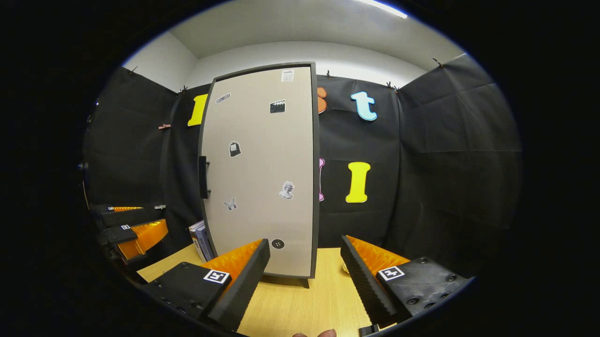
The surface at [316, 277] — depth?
The distance between the lens and the surface at [316, 277] is 45.5 centimeters.
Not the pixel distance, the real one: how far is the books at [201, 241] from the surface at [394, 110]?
The 3D distance between the books at [201, 241] and the surface at [394, 110] comes to 136.7 centimeters.
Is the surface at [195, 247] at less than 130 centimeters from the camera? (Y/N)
Y
